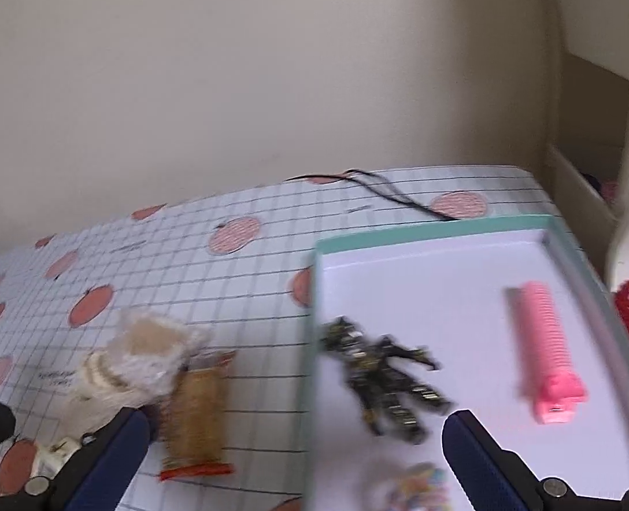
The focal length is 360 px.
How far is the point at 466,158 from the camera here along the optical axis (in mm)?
503

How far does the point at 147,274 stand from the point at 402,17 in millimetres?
464

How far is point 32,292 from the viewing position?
43.8cm

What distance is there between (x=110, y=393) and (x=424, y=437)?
21.3 centimetres

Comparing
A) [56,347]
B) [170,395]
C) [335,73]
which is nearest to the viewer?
[170,395]

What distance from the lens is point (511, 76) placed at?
0.409m

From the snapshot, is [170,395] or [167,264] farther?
[167,264]

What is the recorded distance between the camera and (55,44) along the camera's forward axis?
0.405 m

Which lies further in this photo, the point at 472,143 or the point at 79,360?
the point at 472,143

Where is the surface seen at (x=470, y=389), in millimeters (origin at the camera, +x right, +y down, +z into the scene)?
(105, 85, 207)

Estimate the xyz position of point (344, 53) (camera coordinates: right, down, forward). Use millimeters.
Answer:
(44, -279, 431)

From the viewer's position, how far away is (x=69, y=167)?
0.563 meters

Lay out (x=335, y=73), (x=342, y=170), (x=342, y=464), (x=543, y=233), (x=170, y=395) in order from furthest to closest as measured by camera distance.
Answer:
(x=342, y=170) > (x=335, y=73) > (x=543, y=233) > (x=170, y=395) > (x=342, y=464)

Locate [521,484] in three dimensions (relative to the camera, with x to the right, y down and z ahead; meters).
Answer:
(0.049, 0.050, 0.059)

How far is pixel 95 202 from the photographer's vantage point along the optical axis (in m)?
0.612

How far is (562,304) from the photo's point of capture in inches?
9.39

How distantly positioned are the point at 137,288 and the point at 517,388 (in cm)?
38.5

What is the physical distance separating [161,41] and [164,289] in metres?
0.372

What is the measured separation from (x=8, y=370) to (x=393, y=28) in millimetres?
669

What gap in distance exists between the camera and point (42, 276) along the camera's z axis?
0.463 m

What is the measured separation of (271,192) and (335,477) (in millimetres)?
364

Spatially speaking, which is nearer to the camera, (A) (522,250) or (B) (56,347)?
(A) (522,250)

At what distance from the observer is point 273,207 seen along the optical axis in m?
0.437
